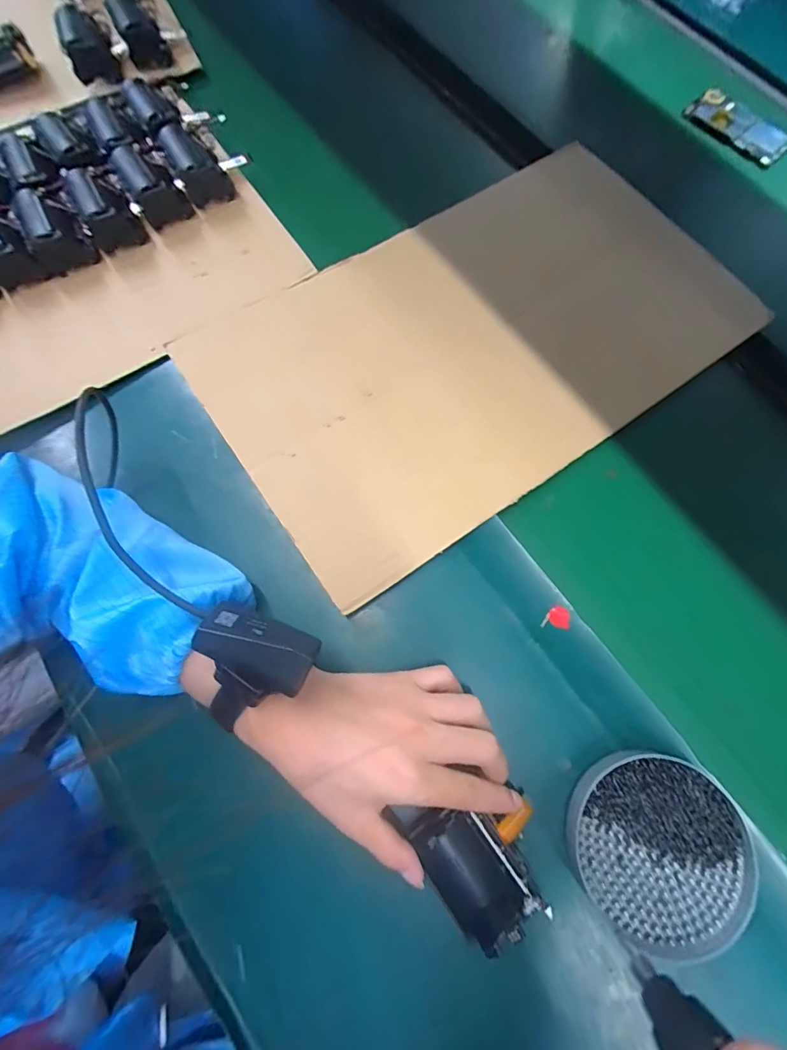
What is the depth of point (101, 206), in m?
0.41
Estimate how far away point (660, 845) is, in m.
0.29
